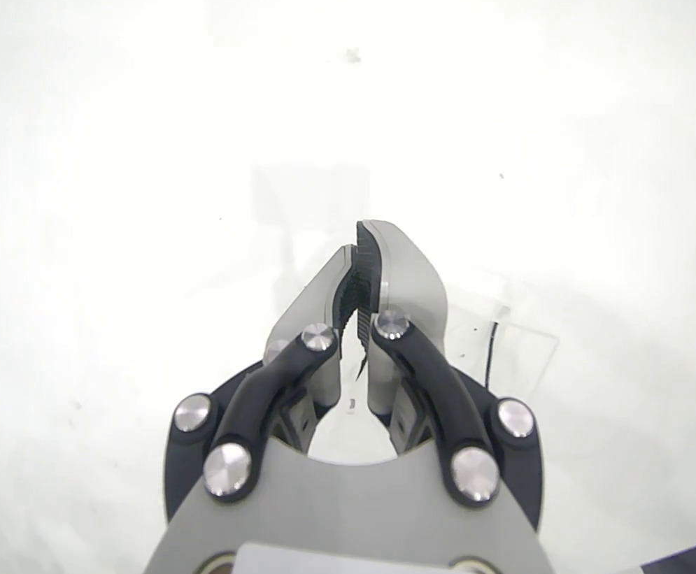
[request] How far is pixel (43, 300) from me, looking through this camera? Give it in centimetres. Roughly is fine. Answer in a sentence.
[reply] It's about 21cm away.
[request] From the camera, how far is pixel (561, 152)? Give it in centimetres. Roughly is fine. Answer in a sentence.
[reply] The camera is 18cm from pixel (561, 152).
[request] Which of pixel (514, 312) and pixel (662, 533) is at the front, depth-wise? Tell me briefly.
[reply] pixel (514, 312)
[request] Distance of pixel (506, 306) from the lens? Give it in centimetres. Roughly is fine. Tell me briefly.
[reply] 21cm from the camera.
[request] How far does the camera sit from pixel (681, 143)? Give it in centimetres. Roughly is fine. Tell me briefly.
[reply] Depth: 18cm.
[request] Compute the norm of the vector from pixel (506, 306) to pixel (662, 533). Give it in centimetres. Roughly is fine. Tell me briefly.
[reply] Somewhere around 24cm.
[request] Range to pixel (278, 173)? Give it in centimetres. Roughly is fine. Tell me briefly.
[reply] Approximately 18cm.
